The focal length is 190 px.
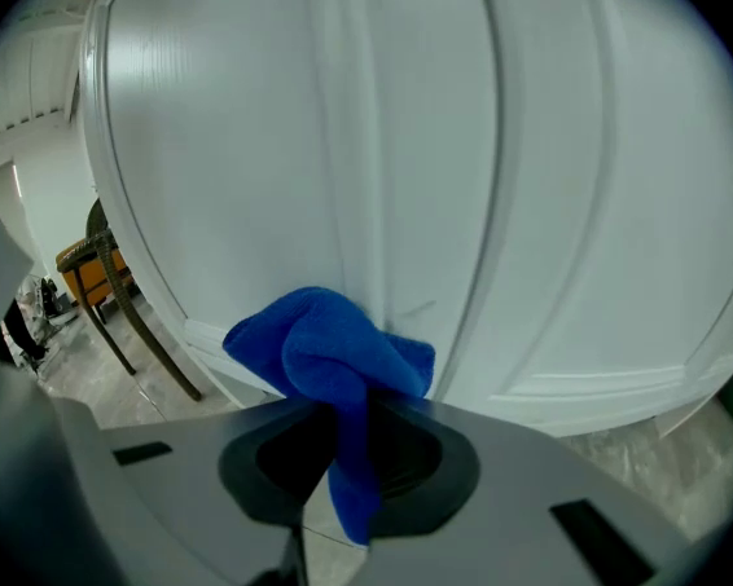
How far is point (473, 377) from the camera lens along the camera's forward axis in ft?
0.343

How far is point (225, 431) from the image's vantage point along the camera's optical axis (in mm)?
49

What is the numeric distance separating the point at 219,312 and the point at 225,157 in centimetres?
12.3

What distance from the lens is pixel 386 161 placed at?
55 millimetres

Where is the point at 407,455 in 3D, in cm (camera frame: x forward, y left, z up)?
(6.4, -1.7, -6.5)

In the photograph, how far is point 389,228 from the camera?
0.223ft

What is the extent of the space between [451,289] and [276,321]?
8.6cm

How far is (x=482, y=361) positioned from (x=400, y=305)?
0.190 ft

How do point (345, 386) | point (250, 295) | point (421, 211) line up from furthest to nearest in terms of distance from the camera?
point (250, 295), point (345, 386), point (421, 211)

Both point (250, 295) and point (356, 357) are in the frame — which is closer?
point (356, 357)

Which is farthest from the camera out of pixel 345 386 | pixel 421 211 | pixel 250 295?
pixel 250 295

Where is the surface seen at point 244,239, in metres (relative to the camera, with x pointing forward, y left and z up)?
(0.088, 0.062, 0.028)

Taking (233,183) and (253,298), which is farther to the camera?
(253,298)

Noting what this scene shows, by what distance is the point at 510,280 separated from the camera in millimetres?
66

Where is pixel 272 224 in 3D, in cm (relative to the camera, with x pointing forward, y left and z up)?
(7.9, 4.1, 3.1)

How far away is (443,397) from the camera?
0.431 feet

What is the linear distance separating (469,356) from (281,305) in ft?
0.339

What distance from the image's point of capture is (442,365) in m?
0.105

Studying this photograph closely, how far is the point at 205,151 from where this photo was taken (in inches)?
2.44

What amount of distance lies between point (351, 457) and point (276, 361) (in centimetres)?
6.9

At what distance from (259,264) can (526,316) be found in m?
0.132

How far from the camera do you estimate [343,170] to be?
0.195ft

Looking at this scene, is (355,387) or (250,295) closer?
(355,387)
